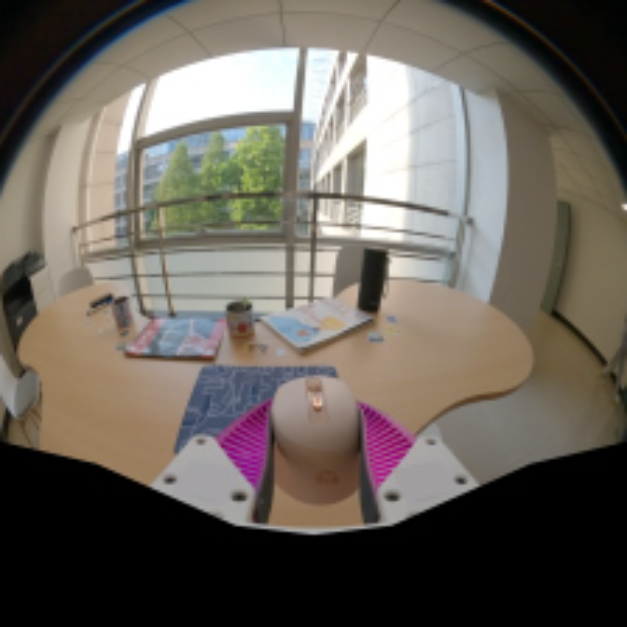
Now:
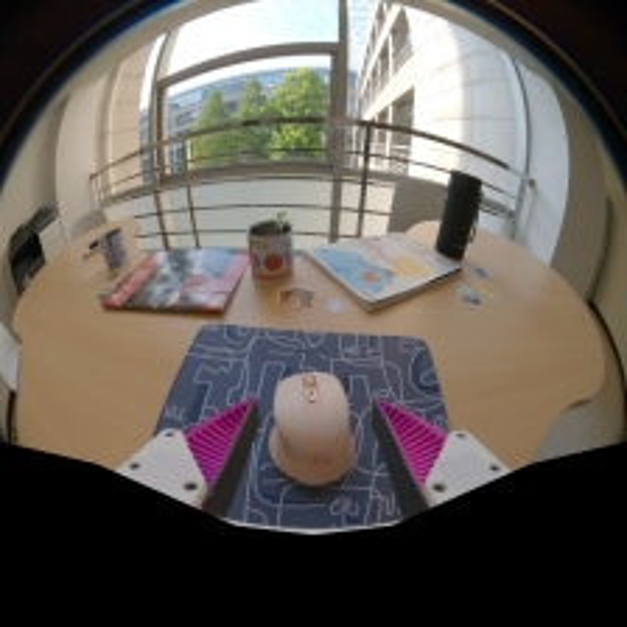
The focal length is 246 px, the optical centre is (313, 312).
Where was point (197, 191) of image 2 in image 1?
[169, 259]
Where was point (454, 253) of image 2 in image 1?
[371, 308]
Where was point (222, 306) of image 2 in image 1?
[213, 354]
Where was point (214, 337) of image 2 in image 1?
[210, 372]
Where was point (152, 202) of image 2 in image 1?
[129, 265]
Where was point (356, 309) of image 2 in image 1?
[293, 353]
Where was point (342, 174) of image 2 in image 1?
[295, 242]
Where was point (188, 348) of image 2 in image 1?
[196, 379]
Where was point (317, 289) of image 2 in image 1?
[269, 343]
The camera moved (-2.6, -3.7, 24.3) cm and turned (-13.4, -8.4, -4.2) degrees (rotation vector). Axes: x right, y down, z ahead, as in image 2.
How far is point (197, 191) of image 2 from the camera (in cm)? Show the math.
In image 1: (169, 259)
Lens distortion: too large to triangulate
Estimated depth ≈ 162.7 cm
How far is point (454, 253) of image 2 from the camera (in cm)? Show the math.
In image 1: (371, 308)
Lens distortion: too large to triangulate
Estimated depth ≈ 50.5 cm
